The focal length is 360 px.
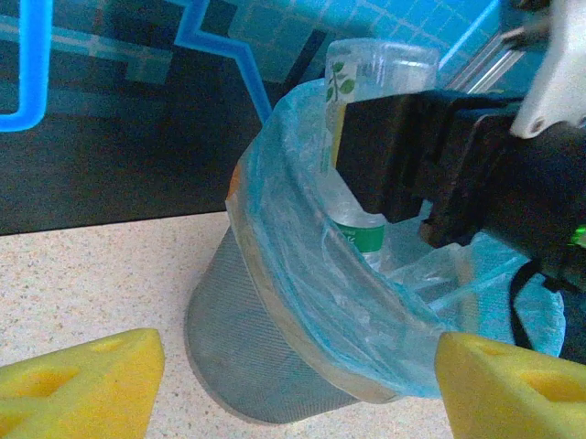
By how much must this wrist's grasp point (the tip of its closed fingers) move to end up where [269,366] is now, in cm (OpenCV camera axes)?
(-2.0, 8.6, 19.6)

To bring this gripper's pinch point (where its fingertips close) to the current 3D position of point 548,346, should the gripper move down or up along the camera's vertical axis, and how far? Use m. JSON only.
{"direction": "down", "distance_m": 0.049}

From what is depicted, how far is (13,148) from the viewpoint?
0.975ft

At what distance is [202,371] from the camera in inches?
14.56

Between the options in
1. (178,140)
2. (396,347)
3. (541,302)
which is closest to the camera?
(396,347)

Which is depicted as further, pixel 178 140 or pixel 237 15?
pixel 178 140

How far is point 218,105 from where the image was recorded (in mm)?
372

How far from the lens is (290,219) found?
206mm

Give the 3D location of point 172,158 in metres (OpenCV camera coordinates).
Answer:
(-0.135, -0.068, 0.400)

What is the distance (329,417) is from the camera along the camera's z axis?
1.412 ft

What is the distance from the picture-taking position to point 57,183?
0.35 meters

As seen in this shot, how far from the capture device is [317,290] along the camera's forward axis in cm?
20.1

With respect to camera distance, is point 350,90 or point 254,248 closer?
point 350,90

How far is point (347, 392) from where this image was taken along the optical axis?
27.1cm

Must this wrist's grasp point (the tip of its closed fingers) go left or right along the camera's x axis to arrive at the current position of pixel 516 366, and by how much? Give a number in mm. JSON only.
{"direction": "right", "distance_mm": 43}

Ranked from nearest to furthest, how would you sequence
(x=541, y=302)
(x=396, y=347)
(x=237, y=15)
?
(x=396, y=347) < (x=541, y=302) < (x=237, y=15)

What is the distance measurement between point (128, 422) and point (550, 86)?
0.16 meters

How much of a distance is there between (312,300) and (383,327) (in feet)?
0.14

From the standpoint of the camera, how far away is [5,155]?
299mm

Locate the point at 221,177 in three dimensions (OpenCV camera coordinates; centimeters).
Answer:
(-9.6, -5.5, 47.7)

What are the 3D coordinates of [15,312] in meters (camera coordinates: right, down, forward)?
(-0.262, 0.088, 0.333)

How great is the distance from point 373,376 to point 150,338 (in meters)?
0.17

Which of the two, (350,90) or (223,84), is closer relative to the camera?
(350,90)

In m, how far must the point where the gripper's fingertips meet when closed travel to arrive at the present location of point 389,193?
0.10

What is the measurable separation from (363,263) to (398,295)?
2.3 cm

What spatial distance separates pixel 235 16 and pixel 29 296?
0.33 m

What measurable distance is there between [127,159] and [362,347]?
300mm
